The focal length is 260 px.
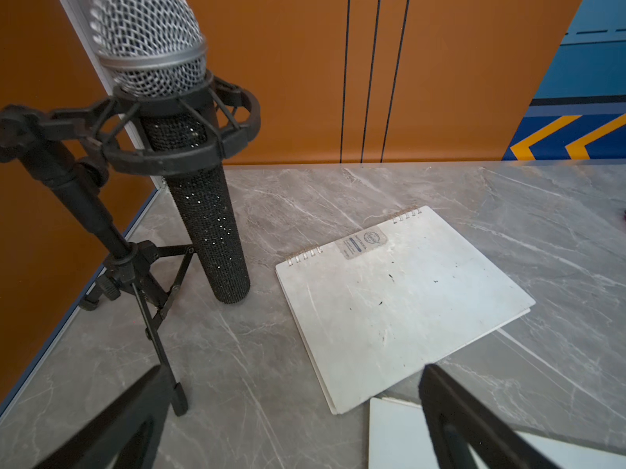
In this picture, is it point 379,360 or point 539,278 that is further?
point 539,278

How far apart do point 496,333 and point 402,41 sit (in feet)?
1.15

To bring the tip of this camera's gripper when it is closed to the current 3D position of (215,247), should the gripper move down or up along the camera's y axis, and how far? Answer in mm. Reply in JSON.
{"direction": "up", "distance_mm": 39}

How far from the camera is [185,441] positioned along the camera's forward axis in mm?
199

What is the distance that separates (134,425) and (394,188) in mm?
389

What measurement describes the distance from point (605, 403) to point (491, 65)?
37.7cm

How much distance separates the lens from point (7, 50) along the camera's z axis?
252 mm

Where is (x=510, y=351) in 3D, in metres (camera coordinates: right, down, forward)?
(0.172, 0.096, 0.243)

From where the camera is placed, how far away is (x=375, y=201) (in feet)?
1.25

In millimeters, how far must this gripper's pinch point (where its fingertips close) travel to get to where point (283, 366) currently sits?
154

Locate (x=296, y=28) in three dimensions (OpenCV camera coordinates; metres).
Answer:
(-0.024, -0.263, 0.352)

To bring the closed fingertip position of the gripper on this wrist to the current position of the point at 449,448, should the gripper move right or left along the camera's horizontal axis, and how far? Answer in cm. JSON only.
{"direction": "right", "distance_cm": 4.9}

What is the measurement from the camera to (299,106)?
1.380 feet

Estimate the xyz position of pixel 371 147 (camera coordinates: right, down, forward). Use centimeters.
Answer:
(10.1, -14.3, 46.4)

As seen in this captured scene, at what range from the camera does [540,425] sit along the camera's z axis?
20.7cm

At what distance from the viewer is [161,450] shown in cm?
19.5

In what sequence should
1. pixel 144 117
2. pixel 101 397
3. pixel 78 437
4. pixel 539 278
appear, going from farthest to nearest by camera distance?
pixel 539 278
pixel 101 397
pixel 144 117
pixel 78 437

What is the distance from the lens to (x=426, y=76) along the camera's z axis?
1.273 feet

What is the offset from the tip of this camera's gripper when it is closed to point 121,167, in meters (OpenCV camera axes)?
(-0.083, -0.079, 0.020)

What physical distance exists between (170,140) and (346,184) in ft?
0.99

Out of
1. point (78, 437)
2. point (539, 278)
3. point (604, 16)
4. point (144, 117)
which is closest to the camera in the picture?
point (78, 437)

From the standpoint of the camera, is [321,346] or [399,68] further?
[399,68]

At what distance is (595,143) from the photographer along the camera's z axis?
449 mm

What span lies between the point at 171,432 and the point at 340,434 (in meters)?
0.13

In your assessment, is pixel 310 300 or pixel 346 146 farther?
pixel 346 146

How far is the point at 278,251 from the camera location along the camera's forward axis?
324mm

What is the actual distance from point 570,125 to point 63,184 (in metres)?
0.63
